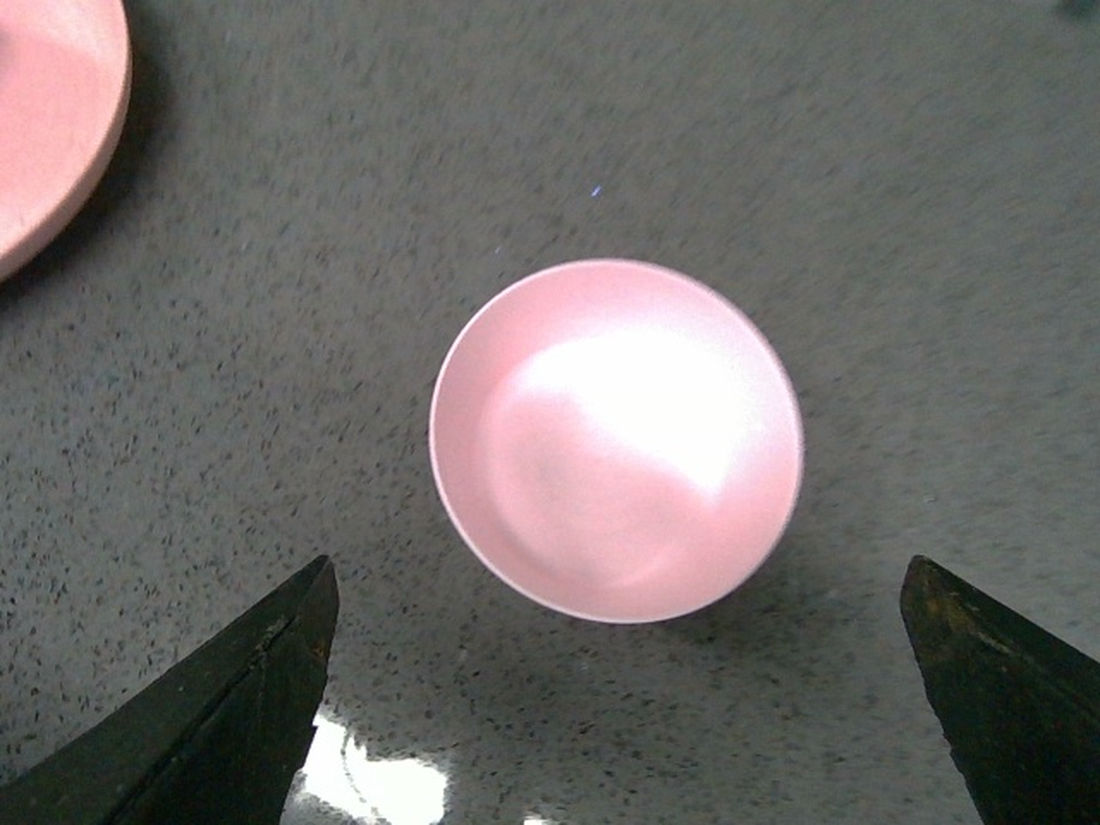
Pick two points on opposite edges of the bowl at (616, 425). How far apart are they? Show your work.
Physical size ~ 12.1 cm
Opposite edges: (430, 441), (801, 441)
Apparent size = 801 - 430 = 371 px
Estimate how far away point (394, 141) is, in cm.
29.3
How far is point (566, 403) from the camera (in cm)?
26.2
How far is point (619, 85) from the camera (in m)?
0.315
